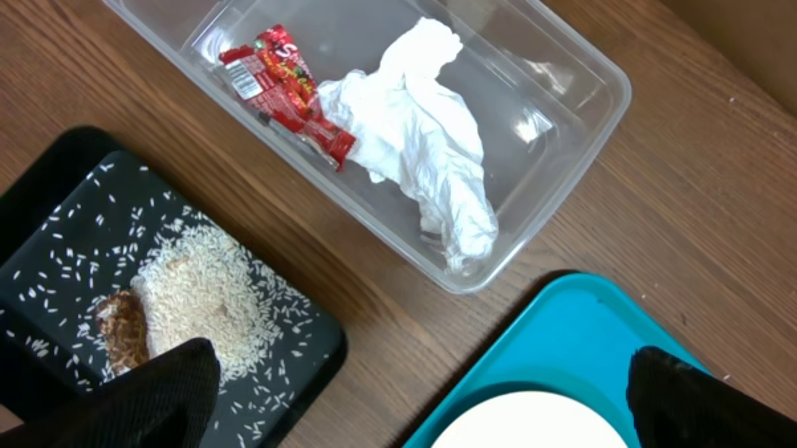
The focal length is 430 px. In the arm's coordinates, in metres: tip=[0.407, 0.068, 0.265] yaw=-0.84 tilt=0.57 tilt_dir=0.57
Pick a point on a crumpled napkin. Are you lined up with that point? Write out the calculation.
Crumpled napkin: pixel (425, 138)
Spot straight below the gripper: (391, 285)
Offset right in the image: about 0.021 m
Offset up in the image: about 0.112 m
Image right, in the arm's axes = (cos(yaw), sin(yaw)) = (cos(-0.84), sin(-0.84)) = (0.667, -0.745)
Image up, in the arm's axes = (-sin(yaw), cos(yaw)) = (0.745, 0.667)
Move = offset right * image right + offset up * image up = 0.021 * (0.667, -0.745) + 0.112 * (0.745, 0.667) = (0.097, 0.059) m
Target = tip + move = (0.407, 0.068) + (0.097, 0.059) = (0.504, 0.127) m
Length of the move = sqrt(0.097^2 + 0.059^2) = 0.114 m
Lined up (within 0.02 m)? 0.114 >= 0.02, so no
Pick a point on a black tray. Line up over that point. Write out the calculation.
Black tray: pixel (53, 198)
Spot straight below the gripper: (391, 285)
Offset right in the image: about -0.275 m
Offset up in the image: about 0.069 m
Image right, in the arm's axes = (cos(yaw), sin(yaw)) = (cos(-0.84), sin(-0.84)) = (0.667, -0.745)
Image up, in the arm's axes = (-sin(yaw), cos(yaw)) = (0.745, 0.667)
Move = offset right * image right + offset up * image up = -0.275 * (0.667, -0.745) + 0.069 * (0.745, 0.667) = (-0.132, 0.251) m
Target = tip + move = (0.407, 0.068) + (-0.132, 0.251) = (0.275, 0.319) m
Length of the move = sqrt((-0.132)^2 + 0.251^2) = 0.284 m
Lined up to begin with (within 0.02 m)? 0.284 >= 0.02, so no
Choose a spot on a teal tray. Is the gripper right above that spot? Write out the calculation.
Teal tray: pixel (570, 329)
Spot straight below the gripper: (391, 285)
Offset right in the image: about 0.155 m
Offset up in the image: about -0.037 m
Image right, in the arm's axes = (cos(yaw), sin(yaw)) = (cos(-0.84), sin(-0.84)) = (0.667, -0.745)
Image up, in the arm's axes = (-sin(yaw), cos(yaw)) = (0.745, 0.667)
Move = offset right * image right + offset up * image up = 0.155 * (0.667, -0.745) + (-0.037) * (0.745, 0.667) = (0.076, -0.140) m
Target = tip + move = (0.407, 0.068) + (0.076, -0.140) = (0.483, -0.072) m
Length of the move = sqrt(0.076^2 + (-0.140)^2) = 0.159 m
Lined up (within 0.02 m)? 0.159 >= 0.02, so no
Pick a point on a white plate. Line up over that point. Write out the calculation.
White plate: pixel (532, 426)
Spot straight below the gripper: (391, 285)
Offset right in the image: about 0.119 m
Offset up in the image: about -0.116 m
Image right, in the arm's axes = (cos(yaw), sin(yaw)) = (cos(-0.84), sin(-0.84)) = (0.667, -0.745)
Image up, in the arm's axes = (-sin(yaw), cos(yaw)) = (0.745, 0.667)
Move = offset right * image right + offset up * image up = 0.119 * (0.667, -0.745) + (-0.116) * (0.745, 0.667) = (-0.007, -0.166) m
Target = tip + move = (0.407, 0.068) + (-0.007, -0.166) = (0.400, -0.098) m
Length of the move = sqrt((-0.007)^2 + (-0.166)^2) = 0.166 m
Lined up to begin with (within 0.02 m)? 0.166 >= 0.02, so no
